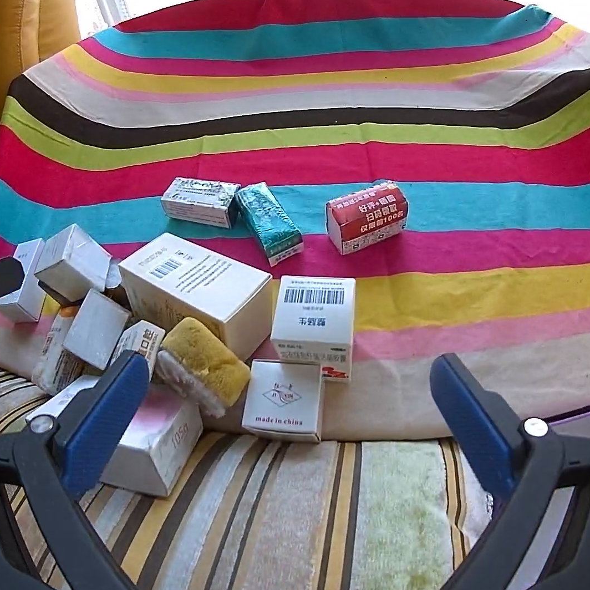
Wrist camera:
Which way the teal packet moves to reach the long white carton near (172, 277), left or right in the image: left.
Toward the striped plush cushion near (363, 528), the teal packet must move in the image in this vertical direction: down.
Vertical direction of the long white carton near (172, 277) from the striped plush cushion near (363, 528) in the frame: up
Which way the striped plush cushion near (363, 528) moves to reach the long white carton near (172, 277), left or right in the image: left.
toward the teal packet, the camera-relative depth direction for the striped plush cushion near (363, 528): farther
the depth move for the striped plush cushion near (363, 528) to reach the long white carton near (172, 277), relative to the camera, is farther
